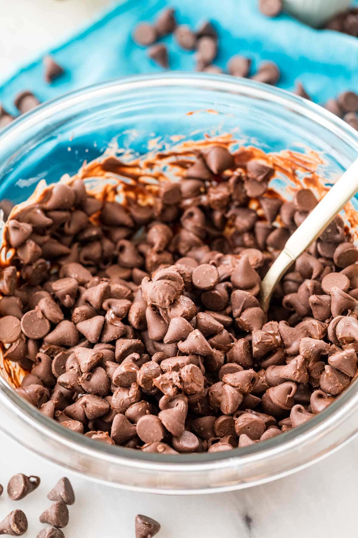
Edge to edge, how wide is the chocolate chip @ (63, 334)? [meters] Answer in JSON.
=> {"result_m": 0.011}
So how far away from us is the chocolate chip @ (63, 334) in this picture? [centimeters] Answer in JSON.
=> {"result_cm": 25.6}
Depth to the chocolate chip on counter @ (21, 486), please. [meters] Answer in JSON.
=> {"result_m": 0.250}
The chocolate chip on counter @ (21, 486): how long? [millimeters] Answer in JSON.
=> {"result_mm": 10}
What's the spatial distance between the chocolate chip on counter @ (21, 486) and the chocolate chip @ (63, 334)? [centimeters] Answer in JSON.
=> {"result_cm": 4.7}
